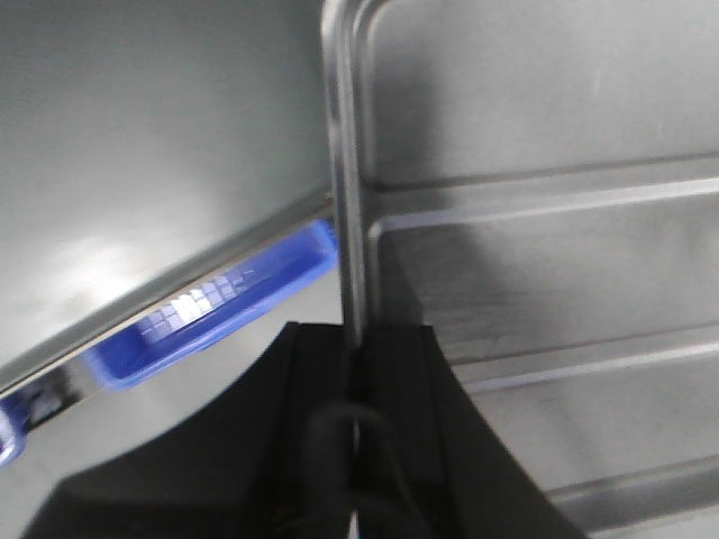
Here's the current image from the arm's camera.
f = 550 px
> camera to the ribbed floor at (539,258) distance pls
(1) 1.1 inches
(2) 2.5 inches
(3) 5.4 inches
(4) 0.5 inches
(3)
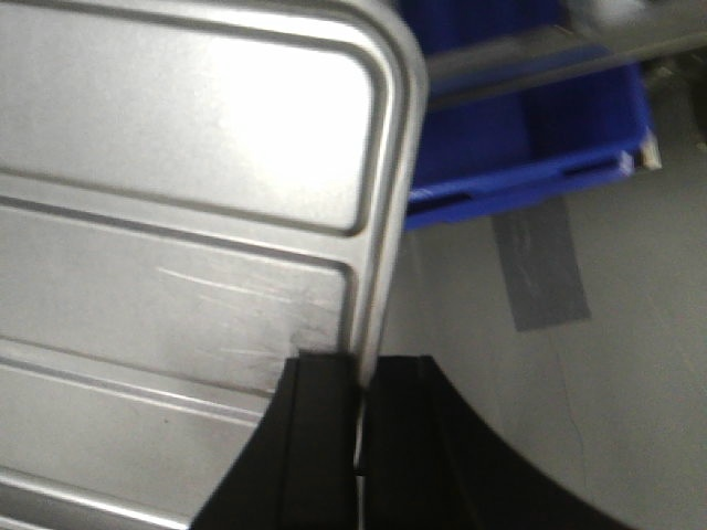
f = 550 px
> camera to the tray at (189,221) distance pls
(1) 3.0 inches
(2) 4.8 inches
(2)
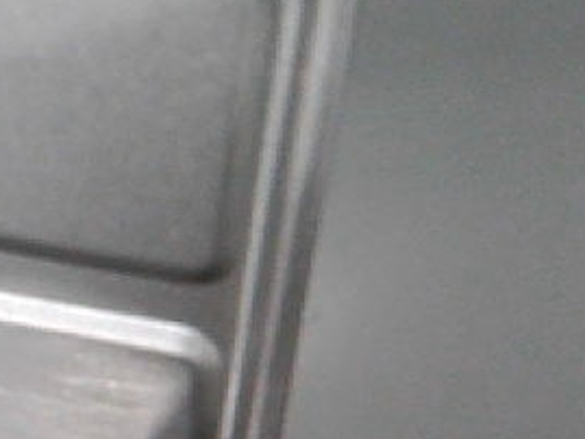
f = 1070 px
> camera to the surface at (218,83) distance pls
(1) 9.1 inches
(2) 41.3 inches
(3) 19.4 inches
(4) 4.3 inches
(4)
